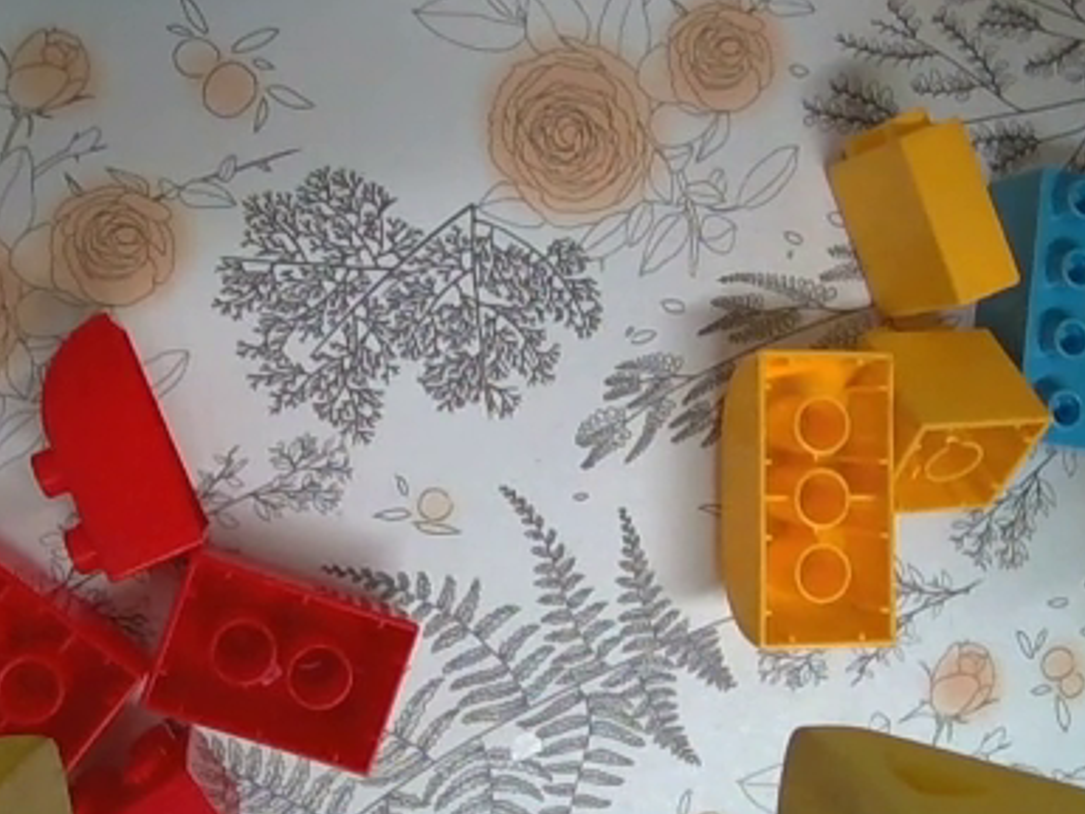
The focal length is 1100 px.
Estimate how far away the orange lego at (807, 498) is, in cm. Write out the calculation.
Real size ≈ 6.3 cm
Opposite edges: (807, 350), (807, 646)
Size in pixels = 646 − 350 = 296 px
Distance from the camera = focal length × real size / size in pixels = 1100 × 6.3 / 296 = 23.4 cm
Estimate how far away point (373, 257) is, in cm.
24.5
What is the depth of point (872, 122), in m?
0.265
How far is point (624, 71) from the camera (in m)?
0.256
